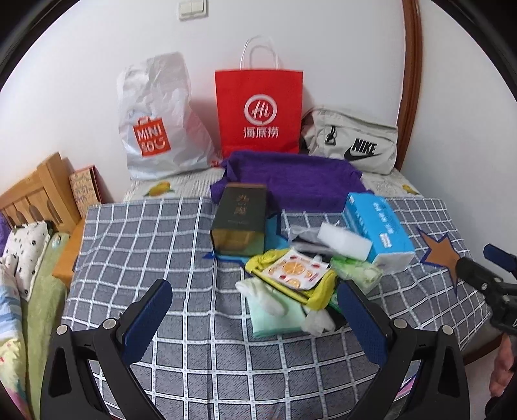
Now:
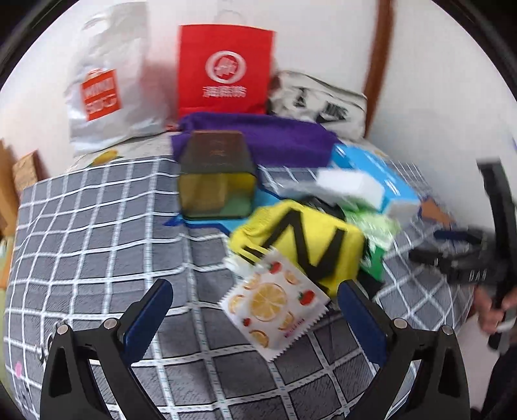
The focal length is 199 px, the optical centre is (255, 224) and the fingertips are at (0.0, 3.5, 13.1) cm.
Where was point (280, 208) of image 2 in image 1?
[283, 253]
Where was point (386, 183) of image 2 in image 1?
[380, 236]
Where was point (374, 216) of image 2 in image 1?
[359, 266]
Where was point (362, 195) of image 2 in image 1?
[346, 251]
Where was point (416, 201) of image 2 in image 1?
[411, 250]
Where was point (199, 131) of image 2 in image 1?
[231, 185]
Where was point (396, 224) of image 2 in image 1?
[388, 270]
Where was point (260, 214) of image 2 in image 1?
[268, 255]
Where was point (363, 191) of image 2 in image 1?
[347, 248]
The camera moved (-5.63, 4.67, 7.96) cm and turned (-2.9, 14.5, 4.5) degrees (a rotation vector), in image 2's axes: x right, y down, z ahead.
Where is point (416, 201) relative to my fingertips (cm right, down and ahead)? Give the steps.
In image 1: (411, 250)
Lens distortion: too large to triangulate
Estimated depth: about 21.7 cm
Right of the camera: about 23.4 cm
Down from the camera: about -3.4 cm
Offset = (right, down, depth) - fingertips = (23.4, -3.4, 21.7) - (0.0, 3.5, 13.1) = (23.4, -6.9, 8.6) cm
Is that point where the fingertips would close? no
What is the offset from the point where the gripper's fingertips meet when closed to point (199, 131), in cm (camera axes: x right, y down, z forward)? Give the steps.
In image 1: (231, 185)
Lens distortion: too large to triangulate
Estimated depth: about 24.7 cm
Right of the camera: about -7.7 cm
Down from the camera: about -12.8 cm
Offset = (right, down, depth) - fingertips = (-7.7, -12.8, 24.7) - (0.0, 3.5, 13.1) = (-7.7, -16.3, 11.6) cm
Is that point where the fingertips would close? no
